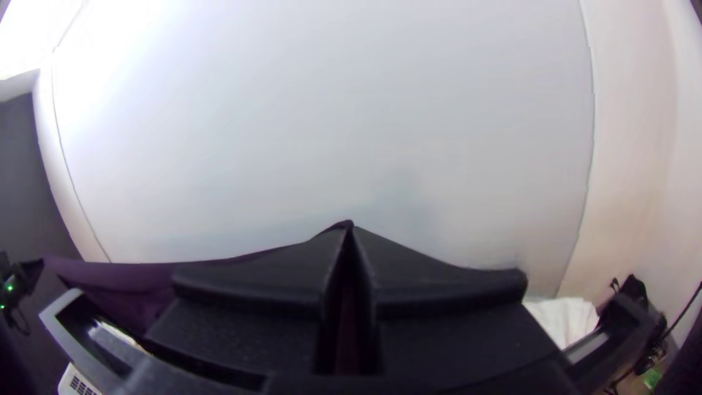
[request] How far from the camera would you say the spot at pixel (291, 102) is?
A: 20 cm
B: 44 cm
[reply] B: 44 cm
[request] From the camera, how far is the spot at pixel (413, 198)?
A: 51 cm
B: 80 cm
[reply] A: 51 cm
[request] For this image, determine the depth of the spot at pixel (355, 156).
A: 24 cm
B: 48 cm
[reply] B: 48 cm
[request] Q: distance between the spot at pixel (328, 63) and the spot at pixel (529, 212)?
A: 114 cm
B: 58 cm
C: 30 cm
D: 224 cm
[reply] B: 58 cm
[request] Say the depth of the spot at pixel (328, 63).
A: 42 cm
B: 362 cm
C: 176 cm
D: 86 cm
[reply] A: 42 cm
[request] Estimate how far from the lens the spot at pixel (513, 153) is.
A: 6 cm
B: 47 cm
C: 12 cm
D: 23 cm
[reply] B: 47 cm
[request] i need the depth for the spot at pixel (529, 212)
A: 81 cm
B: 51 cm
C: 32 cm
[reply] B: 51 cm
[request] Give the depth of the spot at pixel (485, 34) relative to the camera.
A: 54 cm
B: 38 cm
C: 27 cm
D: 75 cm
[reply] B: 38 cm
